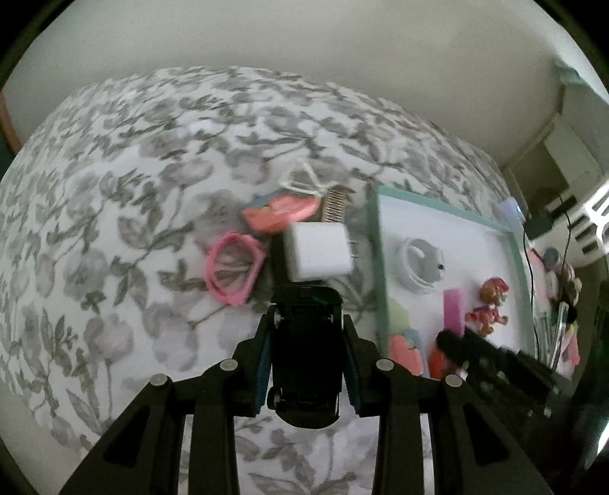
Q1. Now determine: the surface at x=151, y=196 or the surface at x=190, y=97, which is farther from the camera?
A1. surface at x=190, y=97

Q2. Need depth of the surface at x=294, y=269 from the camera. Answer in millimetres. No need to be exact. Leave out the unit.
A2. 167

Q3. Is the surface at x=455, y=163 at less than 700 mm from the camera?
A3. yes

